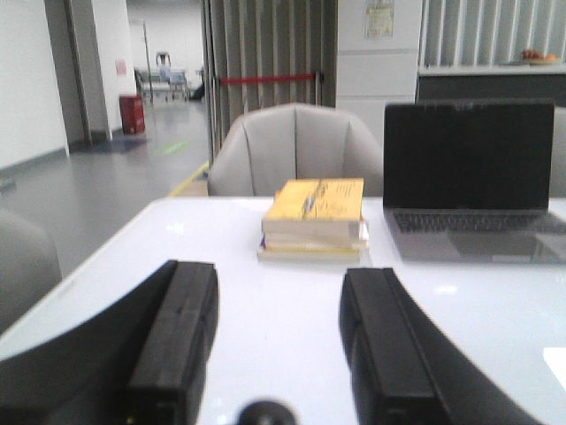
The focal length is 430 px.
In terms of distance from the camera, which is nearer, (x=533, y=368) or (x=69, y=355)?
(x=69, y=355)

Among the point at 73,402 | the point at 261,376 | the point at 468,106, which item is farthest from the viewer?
the point at 468,106

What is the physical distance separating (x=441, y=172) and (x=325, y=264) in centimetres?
32.7

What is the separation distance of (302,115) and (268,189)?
227 mm

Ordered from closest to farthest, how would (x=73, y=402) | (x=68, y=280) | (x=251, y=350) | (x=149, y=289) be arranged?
1. (x=73, y=402)
2. (x=149, y=289)
3. (x=251, y=350)
4. (x=68, y=280)

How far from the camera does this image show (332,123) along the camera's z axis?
1.19m

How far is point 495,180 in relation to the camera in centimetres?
80.9

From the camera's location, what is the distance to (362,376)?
0.08m

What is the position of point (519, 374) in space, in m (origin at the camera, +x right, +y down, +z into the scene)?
(0.223, 0.172, 0.414)

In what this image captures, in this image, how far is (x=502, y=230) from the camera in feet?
2.36

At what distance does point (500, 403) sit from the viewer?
68mm

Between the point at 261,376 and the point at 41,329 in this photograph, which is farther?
the point at 41,329

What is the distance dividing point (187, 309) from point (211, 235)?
0.68 meters

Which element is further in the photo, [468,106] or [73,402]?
[468,106]

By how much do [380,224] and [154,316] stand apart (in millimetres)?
724

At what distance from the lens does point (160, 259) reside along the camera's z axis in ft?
2.19

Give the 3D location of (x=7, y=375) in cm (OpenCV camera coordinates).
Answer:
(-4.1, 2.7, 6.4)

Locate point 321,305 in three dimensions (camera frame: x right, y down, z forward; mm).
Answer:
(47, 139, 535)

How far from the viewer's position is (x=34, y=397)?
2.37 inches

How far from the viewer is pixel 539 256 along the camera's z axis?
0.63 m

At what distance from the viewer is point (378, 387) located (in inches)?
2.89

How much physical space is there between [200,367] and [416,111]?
2.575 ft
